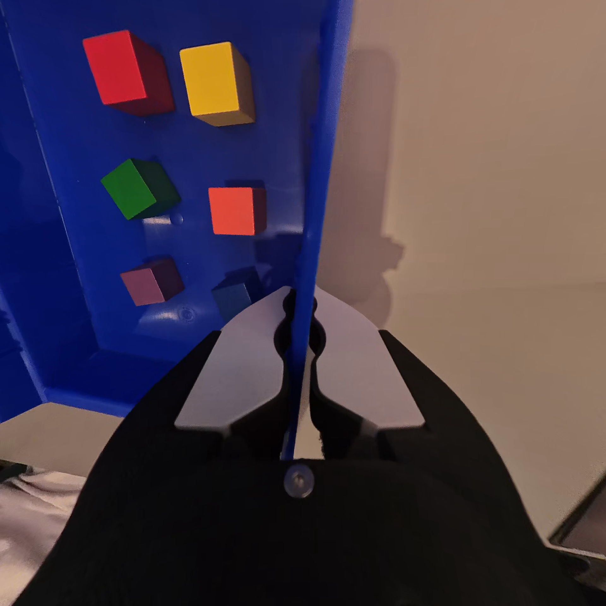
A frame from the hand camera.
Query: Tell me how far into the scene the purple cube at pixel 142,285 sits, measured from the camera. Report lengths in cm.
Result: 17.2 centimeters
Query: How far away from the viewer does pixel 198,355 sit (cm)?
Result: 8.5 centimeters
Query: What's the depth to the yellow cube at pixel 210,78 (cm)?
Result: 11.8 centimeters
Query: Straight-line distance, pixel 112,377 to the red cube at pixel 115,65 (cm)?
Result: 20.7 centimeters
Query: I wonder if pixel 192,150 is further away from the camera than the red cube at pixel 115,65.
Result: Yes
